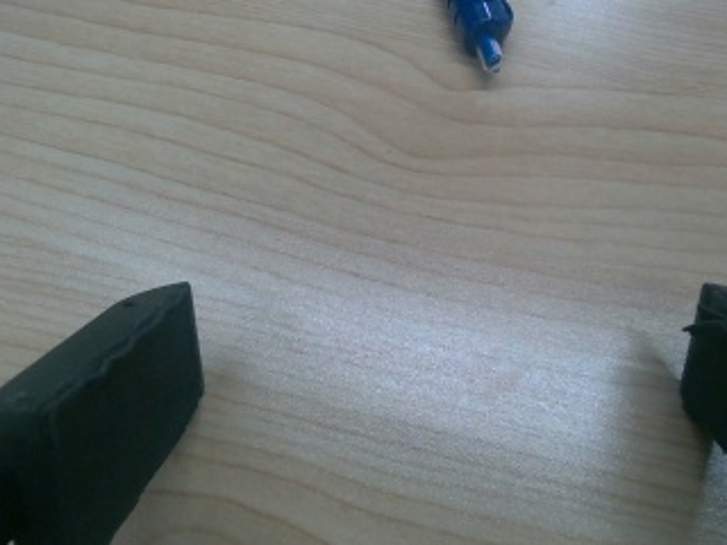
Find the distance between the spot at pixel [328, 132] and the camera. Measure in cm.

12.8 cm.

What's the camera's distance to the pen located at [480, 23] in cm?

13.0 cm.

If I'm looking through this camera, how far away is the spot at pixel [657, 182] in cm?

11.5 cm.

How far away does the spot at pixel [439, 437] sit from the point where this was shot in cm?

9.4 cm.

